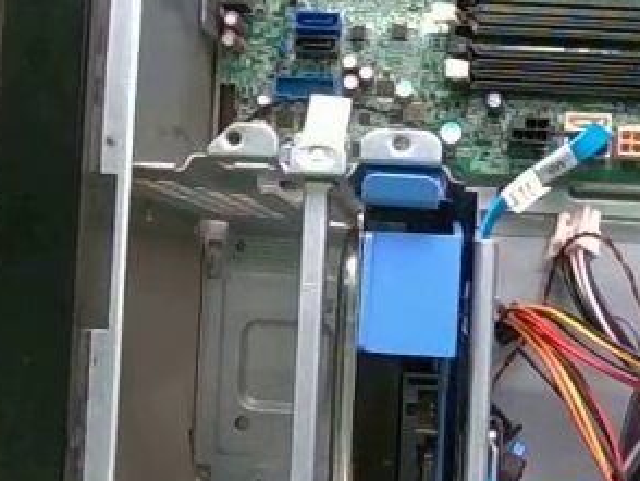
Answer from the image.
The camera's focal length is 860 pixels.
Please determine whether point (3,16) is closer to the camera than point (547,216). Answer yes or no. yes
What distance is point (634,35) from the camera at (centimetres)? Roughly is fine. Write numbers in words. thirty-one centimetres
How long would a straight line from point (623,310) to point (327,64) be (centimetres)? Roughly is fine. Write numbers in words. fifteen centimetres
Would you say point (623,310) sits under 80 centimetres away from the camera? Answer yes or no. yes
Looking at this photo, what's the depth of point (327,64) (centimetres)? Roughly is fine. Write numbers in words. thirty-three centimetres
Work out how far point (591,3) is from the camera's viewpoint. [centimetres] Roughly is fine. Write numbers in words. thirty-one centimetres
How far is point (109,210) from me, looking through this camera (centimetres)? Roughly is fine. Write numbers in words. eighteen centimetres
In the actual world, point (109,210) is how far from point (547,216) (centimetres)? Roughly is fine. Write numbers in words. nineteen centimetres
